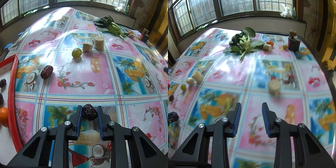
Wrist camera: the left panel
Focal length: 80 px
the dark red jujube at (89,114), width
(in centimetres) Roughly is fine. Number only.
2

the tablecloth at (77,77) or the dark red jujube at (89,114) nearer to camera
dark red jujube

